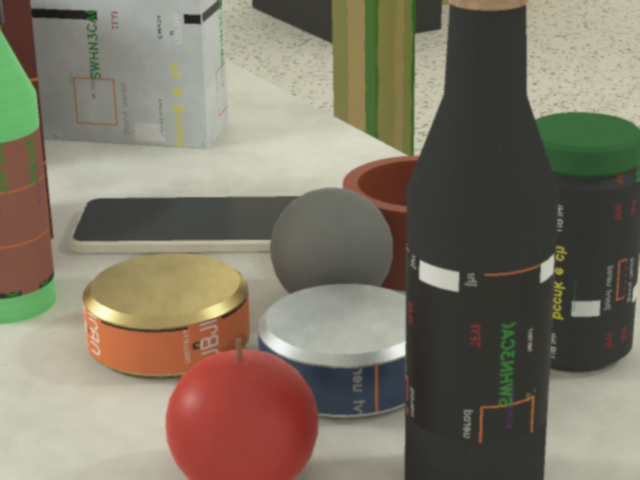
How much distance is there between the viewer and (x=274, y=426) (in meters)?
0.584

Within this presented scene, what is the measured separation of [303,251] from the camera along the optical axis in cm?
74.6

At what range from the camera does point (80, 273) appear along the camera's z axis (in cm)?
83.3

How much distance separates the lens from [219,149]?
1027mm

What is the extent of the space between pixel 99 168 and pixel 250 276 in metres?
0.217

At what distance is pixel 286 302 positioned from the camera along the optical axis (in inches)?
28.01

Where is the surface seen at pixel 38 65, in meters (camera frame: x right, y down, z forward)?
(-0.203, -0.126, 1.031)

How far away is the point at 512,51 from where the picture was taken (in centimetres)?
53.0

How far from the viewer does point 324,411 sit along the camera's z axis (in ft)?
2.193

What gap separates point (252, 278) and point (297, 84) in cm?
269.7

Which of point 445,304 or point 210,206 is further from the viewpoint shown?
point 210,206

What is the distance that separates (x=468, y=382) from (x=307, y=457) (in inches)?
3.24

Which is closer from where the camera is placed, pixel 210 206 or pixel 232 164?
pixel 210 206

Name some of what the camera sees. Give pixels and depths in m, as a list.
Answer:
- ball [330,241]: 0.743 m
- can [164,314]: 0.701 m

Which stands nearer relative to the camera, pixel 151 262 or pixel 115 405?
pixel 115 405

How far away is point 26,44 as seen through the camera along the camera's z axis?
0.829 metres

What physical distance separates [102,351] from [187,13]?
0.348 metres

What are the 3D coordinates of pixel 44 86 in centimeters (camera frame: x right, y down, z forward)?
(-20.0, -11.1, 103.7)
